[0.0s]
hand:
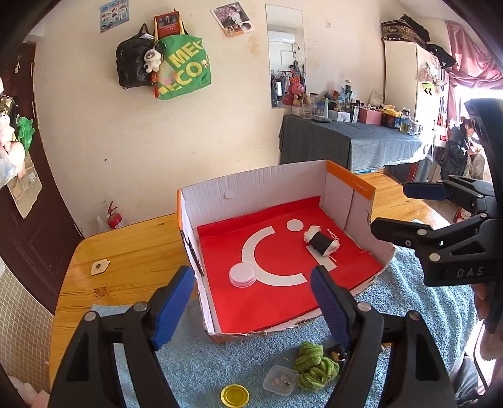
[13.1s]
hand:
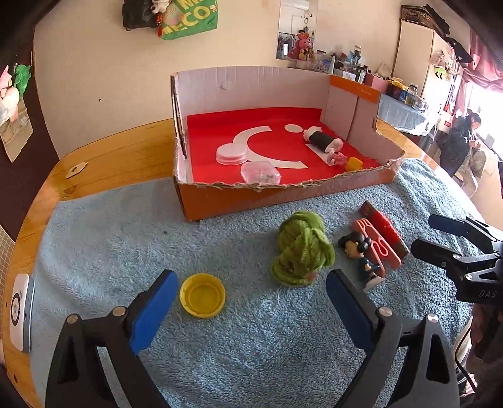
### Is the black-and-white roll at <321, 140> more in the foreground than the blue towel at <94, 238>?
no

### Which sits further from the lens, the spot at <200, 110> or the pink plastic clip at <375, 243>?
spot at <200, 110>

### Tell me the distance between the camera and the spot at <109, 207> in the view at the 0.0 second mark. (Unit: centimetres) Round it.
116

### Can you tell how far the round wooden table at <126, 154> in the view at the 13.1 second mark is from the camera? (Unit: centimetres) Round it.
26

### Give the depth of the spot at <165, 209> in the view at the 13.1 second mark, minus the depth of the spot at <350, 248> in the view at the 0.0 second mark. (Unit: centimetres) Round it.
-12

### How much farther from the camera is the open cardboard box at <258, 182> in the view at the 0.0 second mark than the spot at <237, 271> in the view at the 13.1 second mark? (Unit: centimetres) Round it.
19

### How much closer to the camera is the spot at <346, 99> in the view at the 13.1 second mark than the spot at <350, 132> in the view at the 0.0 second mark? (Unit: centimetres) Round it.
61

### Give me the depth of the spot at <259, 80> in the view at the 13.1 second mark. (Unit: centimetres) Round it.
26

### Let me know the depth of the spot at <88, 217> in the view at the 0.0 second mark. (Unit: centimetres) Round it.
114

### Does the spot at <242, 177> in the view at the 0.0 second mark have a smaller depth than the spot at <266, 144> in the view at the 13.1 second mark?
no

